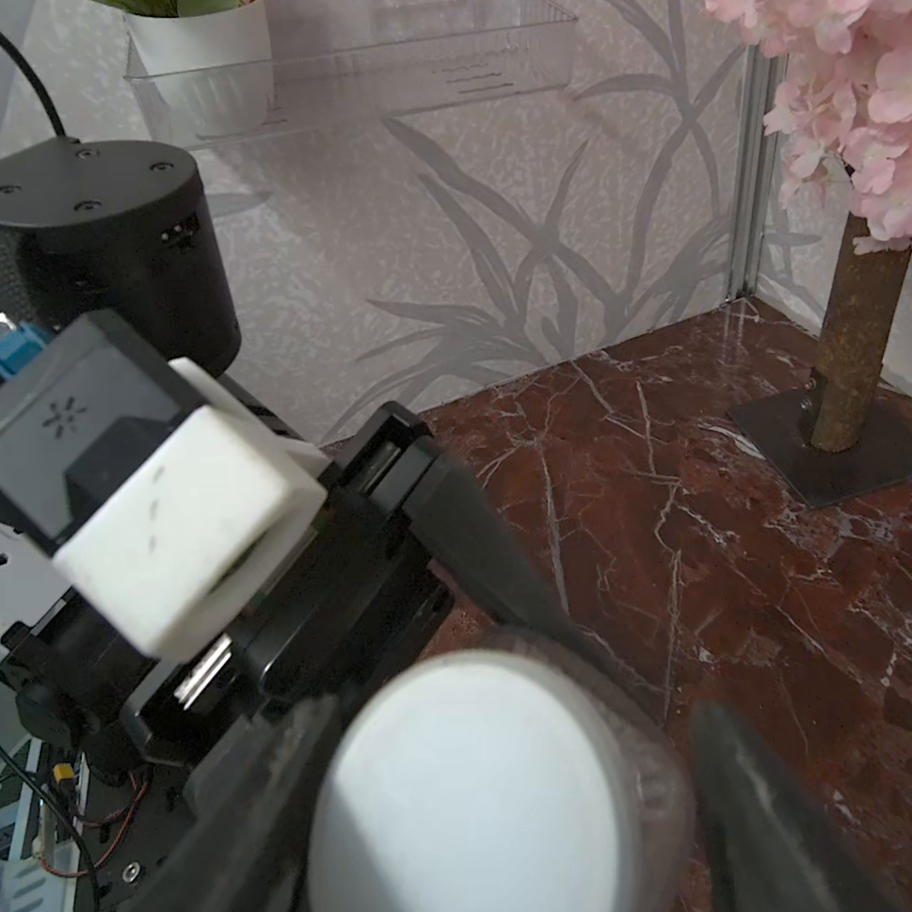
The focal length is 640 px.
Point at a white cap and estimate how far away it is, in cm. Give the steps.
Location: (476, 817)
Edge pixels: (323, 787), (629, 787)
Size in the image = 629 - 323 = 306 px
Physical size: about 3.7 cm
Depth = focal length * physical size / size in the image = 640 * 3.7 / 306 = 7.7 cm
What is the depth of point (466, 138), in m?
0.68
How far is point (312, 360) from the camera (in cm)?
72.9
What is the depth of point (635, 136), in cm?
74.9
